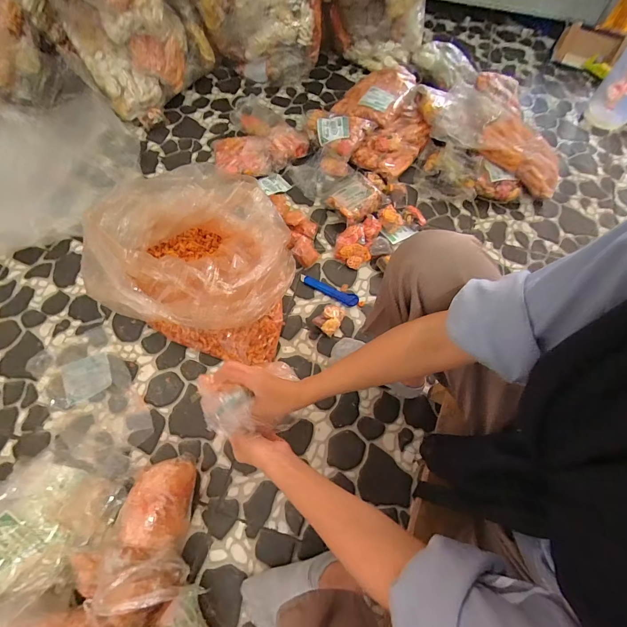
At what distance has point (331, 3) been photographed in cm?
91.7

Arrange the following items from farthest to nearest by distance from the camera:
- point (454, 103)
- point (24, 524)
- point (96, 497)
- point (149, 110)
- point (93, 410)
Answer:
point (149, 110)
point (454, 103)
point (93, 410)
point (96, 497)
point (24, 524)

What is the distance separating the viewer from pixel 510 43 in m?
1.08

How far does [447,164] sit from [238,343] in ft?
2.37

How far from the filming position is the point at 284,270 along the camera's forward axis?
707 millimetres

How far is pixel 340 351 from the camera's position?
0.71 m

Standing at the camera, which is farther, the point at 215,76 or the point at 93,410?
the point at 215,76

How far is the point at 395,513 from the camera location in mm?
604

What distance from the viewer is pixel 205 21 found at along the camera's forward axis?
3.089 feet

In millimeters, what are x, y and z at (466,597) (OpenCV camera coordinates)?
(113, 211, 242)

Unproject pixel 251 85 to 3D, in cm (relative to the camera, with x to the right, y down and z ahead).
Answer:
(-20.8, -76.9, 110.1)

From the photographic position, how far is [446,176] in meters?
0.90

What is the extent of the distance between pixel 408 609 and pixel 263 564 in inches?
16.08

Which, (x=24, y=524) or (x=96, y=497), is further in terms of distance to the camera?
(x=96, y=497)

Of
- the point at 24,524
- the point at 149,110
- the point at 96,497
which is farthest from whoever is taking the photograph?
the point at 149,110

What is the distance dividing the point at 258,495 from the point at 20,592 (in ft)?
1.17

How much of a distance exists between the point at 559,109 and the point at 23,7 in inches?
60.08

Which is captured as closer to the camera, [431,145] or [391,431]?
[391,431]

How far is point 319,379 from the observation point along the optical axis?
44.2 cm

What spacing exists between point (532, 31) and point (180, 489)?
5.354 ft

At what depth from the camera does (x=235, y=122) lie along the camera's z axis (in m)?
0.99

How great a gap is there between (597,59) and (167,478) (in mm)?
1578

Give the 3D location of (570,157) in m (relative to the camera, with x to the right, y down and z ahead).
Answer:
(0.710, -0.430, 0.900)
